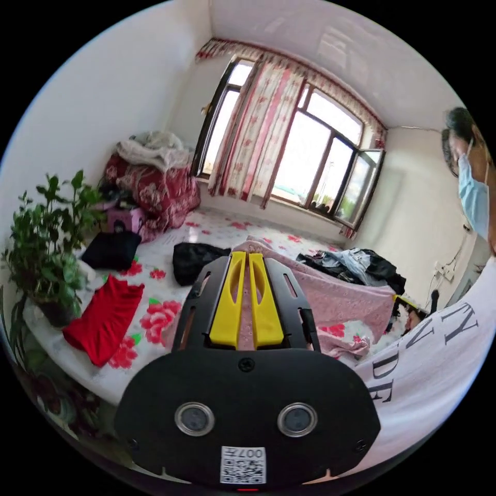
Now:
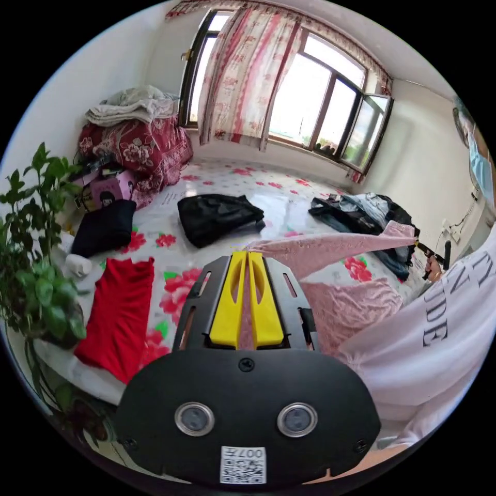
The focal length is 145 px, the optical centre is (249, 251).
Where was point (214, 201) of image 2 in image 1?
[202, 250]
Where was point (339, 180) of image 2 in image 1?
[332, 236]
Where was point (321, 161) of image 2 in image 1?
[315, 219]
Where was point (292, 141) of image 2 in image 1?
[290, 200]
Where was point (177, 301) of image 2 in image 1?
[153, 322]
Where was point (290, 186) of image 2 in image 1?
[279, 242]
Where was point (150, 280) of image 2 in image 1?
[137, 301]
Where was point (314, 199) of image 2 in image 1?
[299, 255]
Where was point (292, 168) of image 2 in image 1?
[287, 225]
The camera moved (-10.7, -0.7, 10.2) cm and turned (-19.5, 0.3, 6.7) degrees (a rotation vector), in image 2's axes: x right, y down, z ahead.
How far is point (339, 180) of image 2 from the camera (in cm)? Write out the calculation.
In image 1: (332, 236)
Lens distortion: too large to triangulate
Depth ≈ 184.3 cm
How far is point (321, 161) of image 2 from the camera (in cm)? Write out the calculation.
In image 1: (315, 219)
Lens distortion: too large to triangulate
Depth ≈ 160.7 cm
